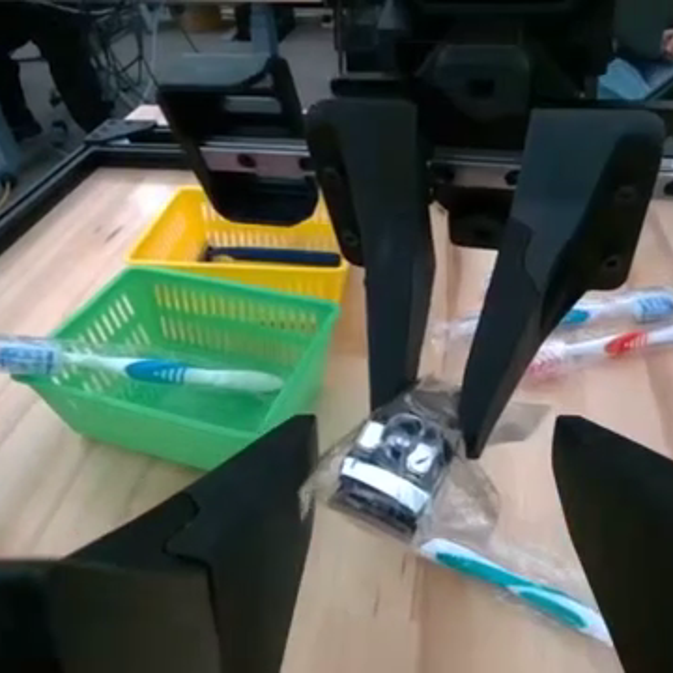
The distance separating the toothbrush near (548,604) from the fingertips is 20.6cm.
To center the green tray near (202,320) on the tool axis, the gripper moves 13.2cm left and 6.9cm down.
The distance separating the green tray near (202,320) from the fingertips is 32.2cm.
